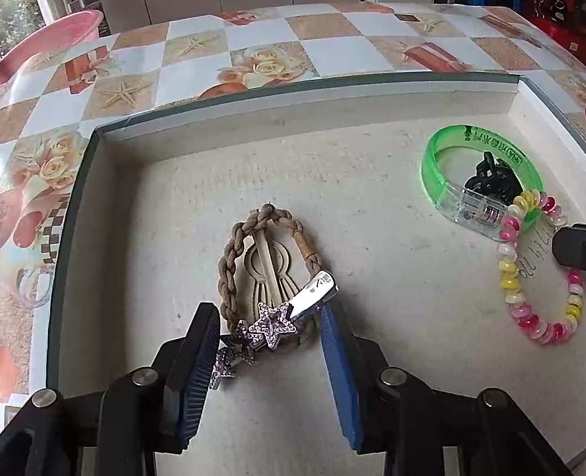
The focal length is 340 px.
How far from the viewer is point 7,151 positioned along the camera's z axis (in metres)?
0.200

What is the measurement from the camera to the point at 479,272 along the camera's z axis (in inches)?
5.70

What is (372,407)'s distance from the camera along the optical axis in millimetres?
70

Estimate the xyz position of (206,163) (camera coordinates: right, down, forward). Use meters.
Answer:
(-0.049, -0.043, 0.189)

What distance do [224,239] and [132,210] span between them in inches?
2.29

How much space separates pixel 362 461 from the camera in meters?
0.106

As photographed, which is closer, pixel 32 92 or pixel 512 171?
pixel 512 171

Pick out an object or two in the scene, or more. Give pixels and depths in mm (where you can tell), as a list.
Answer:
- shallow tray (406, 88): 187 mm
- brown braided bracelet (266, 255)
- silver star hair clip (277, 325): 128 mm
- pink basin (29, 45): 702 mm

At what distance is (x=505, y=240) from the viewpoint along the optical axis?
13.2 cm

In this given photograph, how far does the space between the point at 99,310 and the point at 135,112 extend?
0.159 m

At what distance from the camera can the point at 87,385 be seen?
0.355 ft

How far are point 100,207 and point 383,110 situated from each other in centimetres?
17.3

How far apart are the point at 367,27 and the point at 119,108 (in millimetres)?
248

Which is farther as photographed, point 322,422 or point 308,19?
point 308,19

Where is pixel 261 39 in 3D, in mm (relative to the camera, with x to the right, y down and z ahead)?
(-26, -182, 279)

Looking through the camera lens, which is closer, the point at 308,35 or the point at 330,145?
the point at 330,145

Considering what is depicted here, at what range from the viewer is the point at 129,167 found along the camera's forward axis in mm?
184

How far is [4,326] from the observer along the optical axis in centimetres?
12.8
